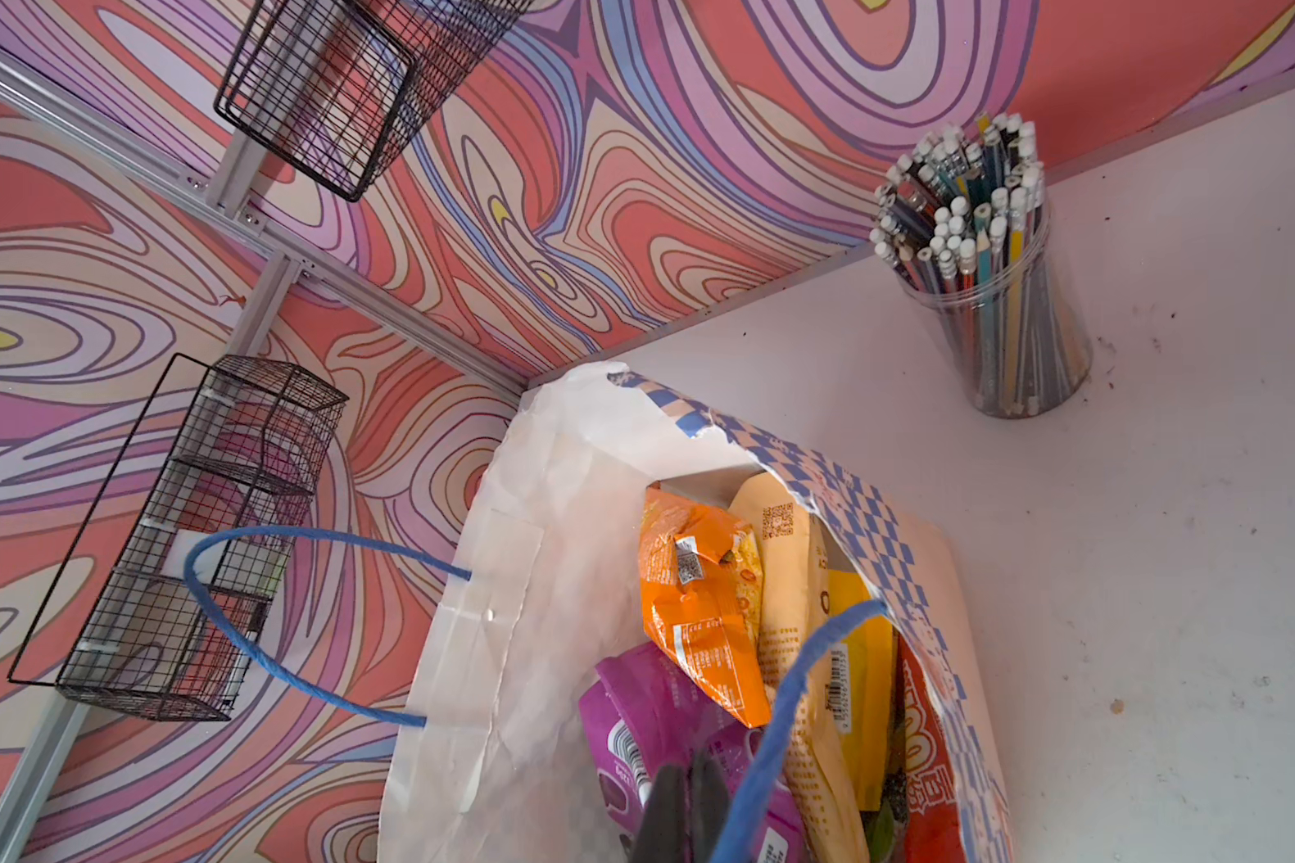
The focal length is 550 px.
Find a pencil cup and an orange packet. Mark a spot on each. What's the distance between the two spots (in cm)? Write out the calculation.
Pencil cup: at (1013, 323), depth ≈ 33.0 cm
Orange packet: at (702, 578), depth ≈ 27.0 cm
Gap in the image plane ≈ 23.2 cm
Depth gap = 33.0 - 27.0 = 6.0 cm
Total distance = √(gap in the image plane² + depth gap²) = √(23.2² + 6.0²) = 24.0 cm
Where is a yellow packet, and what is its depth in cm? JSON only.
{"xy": [866, 657], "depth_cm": 32.5}
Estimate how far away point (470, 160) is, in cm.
60.9
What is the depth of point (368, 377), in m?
0.840
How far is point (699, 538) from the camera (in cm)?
28.0
